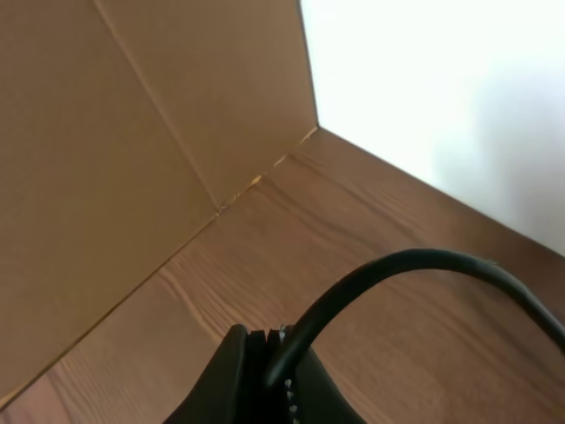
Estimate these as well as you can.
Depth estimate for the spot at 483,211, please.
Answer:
51.2 cm.
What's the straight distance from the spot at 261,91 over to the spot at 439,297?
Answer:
34.9 cm.
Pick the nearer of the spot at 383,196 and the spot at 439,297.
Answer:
The spot at 439,297.
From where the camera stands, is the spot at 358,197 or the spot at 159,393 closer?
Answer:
The spot at 159,393.
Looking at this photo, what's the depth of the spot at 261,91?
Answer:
52.5 cm.
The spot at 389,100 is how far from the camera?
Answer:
50.0 cm.
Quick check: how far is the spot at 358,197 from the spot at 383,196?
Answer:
3.5 cm.
